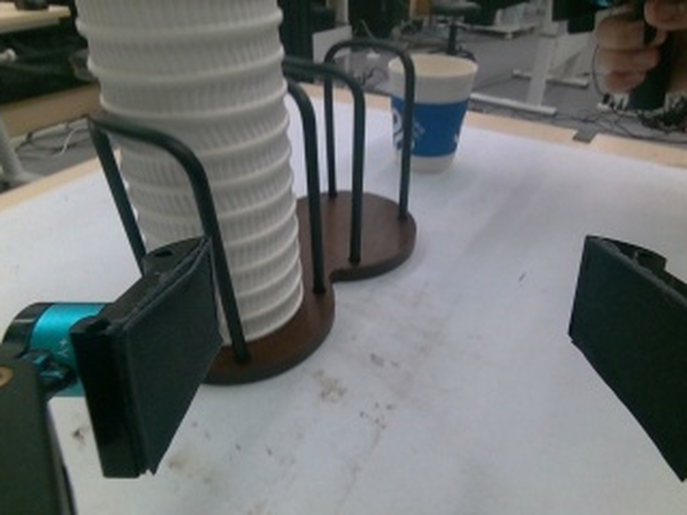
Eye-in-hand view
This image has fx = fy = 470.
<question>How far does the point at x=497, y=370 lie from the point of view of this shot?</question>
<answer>24.2 cm</answer>
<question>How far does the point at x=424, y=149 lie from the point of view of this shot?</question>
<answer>42.5 cm</answer>
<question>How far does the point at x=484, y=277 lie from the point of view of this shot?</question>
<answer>30.8 cm</answer>
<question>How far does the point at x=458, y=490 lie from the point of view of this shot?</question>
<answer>19.0 cm</answer>
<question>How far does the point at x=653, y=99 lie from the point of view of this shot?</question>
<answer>32.2 cm</answer>
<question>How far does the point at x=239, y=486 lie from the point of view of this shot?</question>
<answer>19.4 cm</answer>
